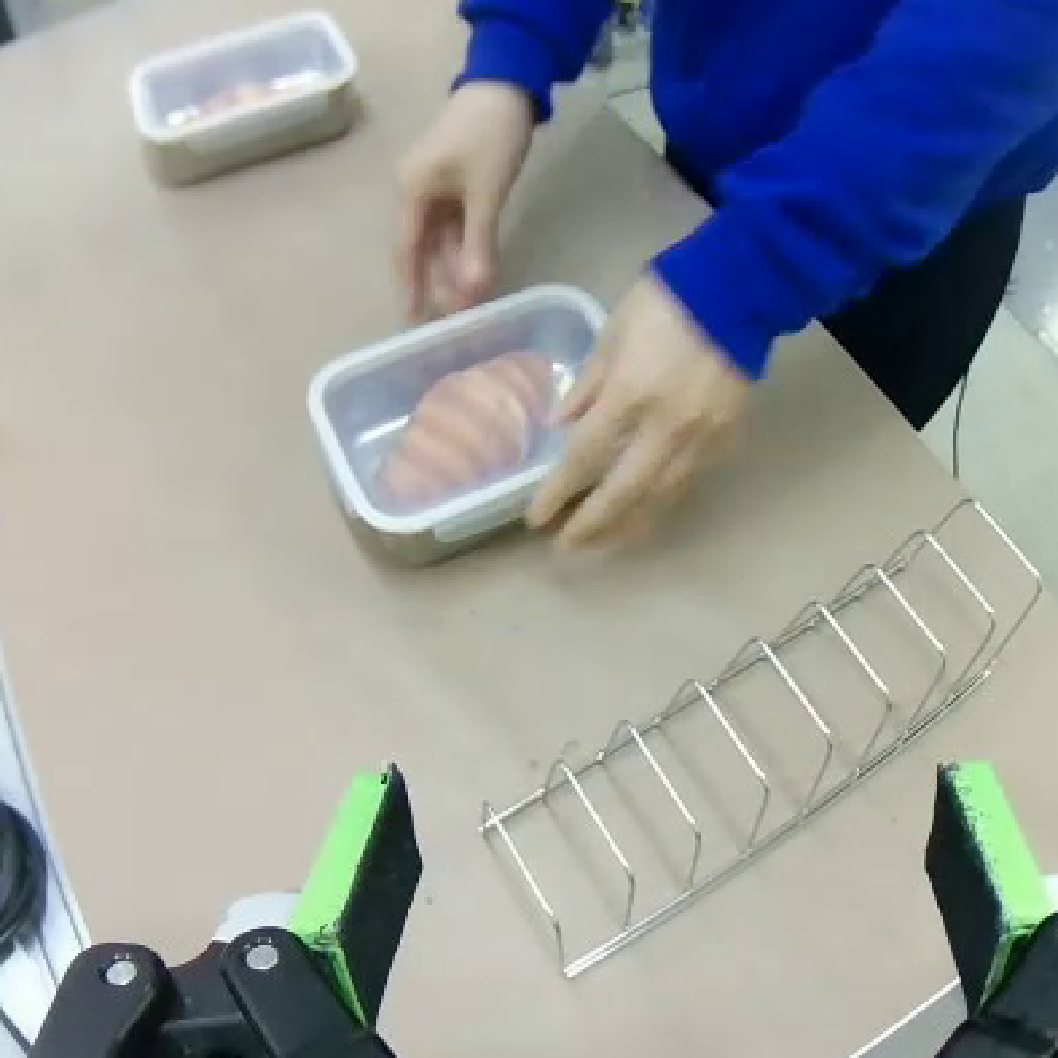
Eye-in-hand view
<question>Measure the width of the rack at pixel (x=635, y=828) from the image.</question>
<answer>9.4 cm or so.</answer>
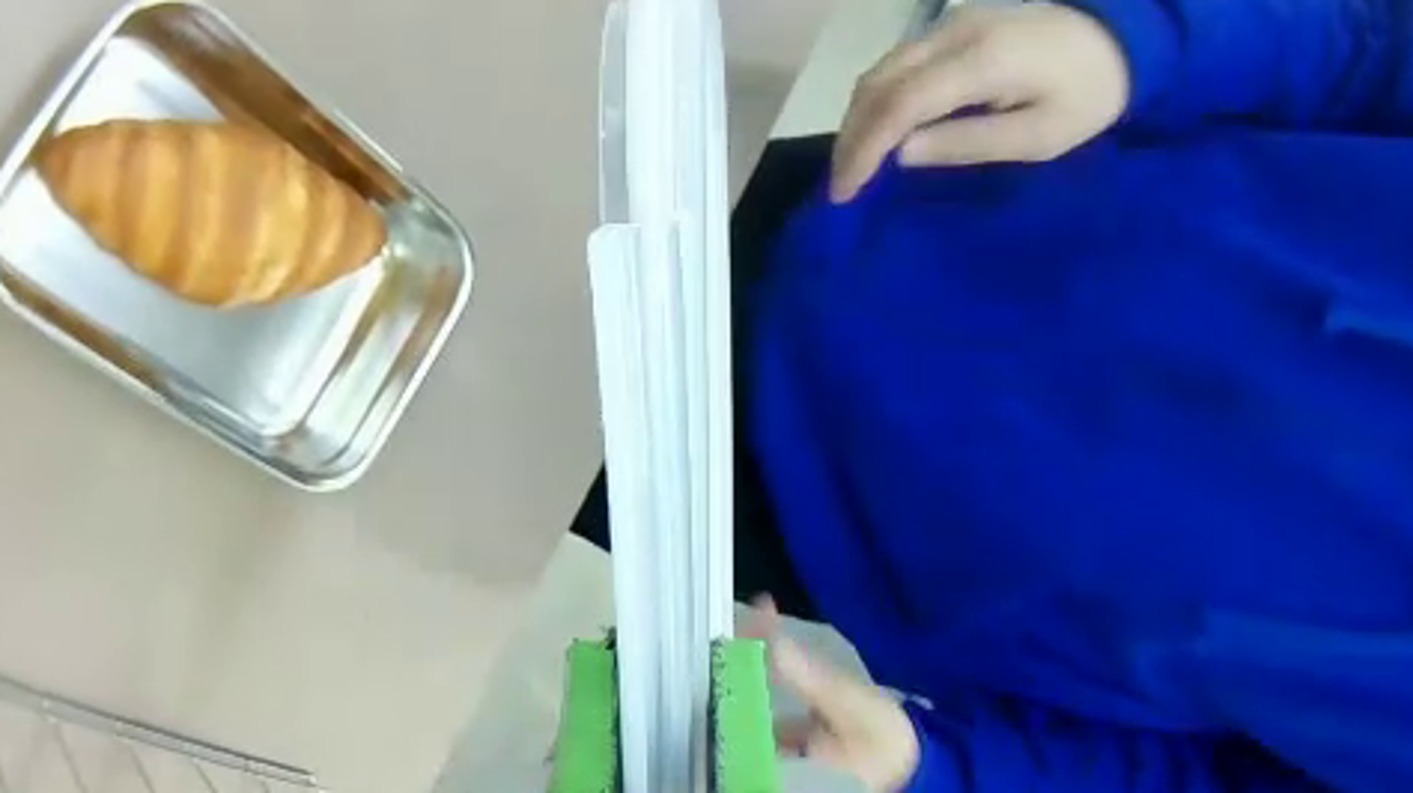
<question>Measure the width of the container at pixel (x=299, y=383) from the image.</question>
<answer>12.7 cm or so.</answer>
